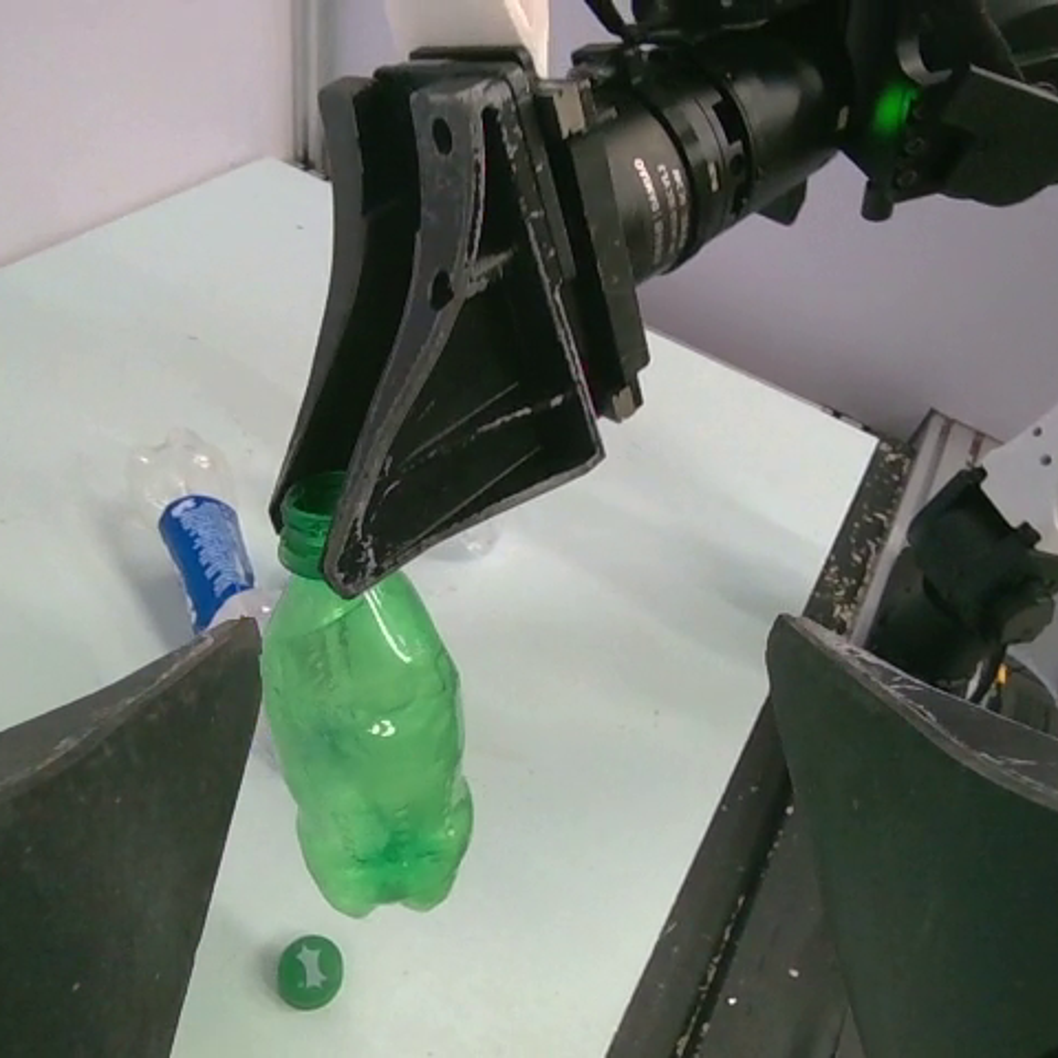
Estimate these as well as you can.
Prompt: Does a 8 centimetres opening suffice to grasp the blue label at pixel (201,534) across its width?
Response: yes

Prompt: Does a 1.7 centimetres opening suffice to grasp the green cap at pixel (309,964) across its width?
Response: no

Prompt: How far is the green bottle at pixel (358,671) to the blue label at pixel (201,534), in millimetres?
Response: approximately 282 millimetres

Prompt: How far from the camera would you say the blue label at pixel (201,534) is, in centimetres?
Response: approximately 48.0 centimetres

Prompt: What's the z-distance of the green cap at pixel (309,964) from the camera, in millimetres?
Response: approximately 393 millimetres

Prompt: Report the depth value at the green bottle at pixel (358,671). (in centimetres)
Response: approximately 23.6 centimetres

